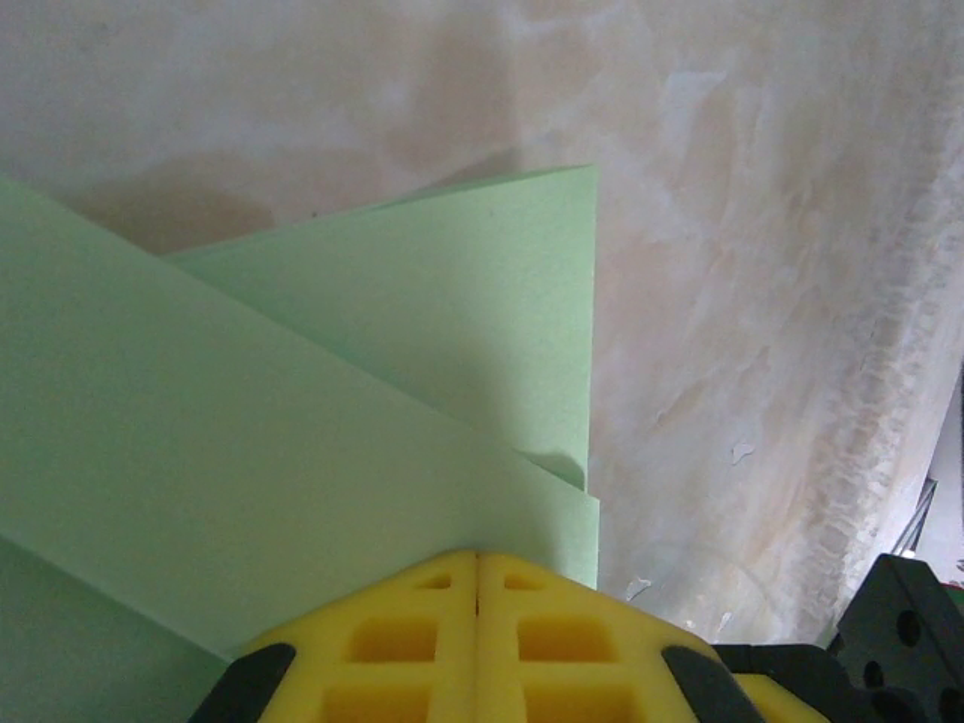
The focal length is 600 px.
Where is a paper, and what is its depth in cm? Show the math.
Pixel: (202, 466)
Edge pixels: (164, 626), (316, 346)
Span in pixels = sqrt((316 - 164)^2 + (626 - 346)^2) = 319 px
Real span: about 3.2 cm
Depth = focal length * real span / span in pixels = 600 * 3.2 / 319 = 6.0 cm
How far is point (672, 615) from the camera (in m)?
0.165
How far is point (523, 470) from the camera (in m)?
0.093
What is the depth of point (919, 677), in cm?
10.5
